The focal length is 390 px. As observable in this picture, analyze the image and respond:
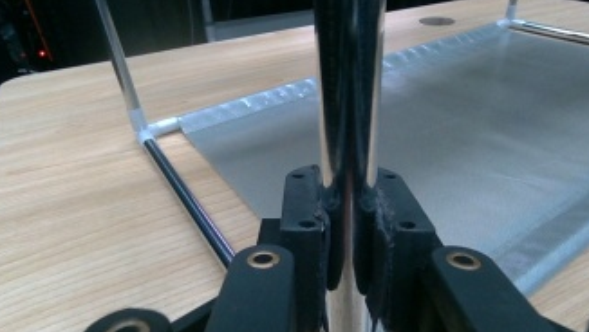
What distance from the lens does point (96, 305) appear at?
0.18 m

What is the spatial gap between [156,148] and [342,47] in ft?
0.83

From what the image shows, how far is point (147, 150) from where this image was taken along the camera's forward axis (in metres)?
0.30

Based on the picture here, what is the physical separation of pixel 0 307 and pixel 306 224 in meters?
0.19

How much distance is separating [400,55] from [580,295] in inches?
12.84

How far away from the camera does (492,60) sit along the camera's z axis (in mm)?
418

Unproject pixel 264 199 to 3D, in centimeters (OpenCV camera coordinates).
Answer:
(-1.8, 2.1, 24.4)

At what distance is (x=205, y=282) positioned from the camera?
0.19 meters

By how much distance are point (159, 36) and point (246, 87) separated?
1.53m

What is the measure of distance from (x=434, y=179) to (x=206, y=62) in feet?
1.05

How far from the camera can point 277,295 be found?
6.1 cm

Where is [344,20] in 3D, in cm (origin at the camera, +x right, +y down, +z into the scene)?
(0.8, -2.4, 6.7)

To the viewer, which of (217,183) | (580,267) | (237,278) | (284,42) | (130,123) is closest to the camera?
(237,278)

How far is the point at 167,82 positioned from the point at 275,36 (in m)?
0.18

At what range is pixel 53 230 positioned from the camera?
0.23 meters

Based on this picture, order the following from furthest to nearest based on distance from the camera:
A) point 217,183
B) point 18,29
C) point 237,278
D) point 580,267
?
point 18,29 > point 217,183 > point 580,267 > point 237,278

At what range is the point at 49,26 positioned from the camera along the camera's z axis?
5.306ft

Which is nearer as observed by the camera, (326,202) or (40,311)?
(326,202)

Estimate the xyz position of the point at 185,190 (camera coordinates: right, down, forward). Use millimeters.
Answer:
(-69, 16, 251)

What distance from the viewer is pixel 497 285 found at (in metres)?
0.06

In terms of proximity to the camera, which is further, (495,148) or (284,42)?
(284,42)

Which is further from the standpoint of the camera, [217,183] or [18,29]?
[18,29]

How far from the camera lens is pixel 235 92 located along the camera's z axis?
38.9cm
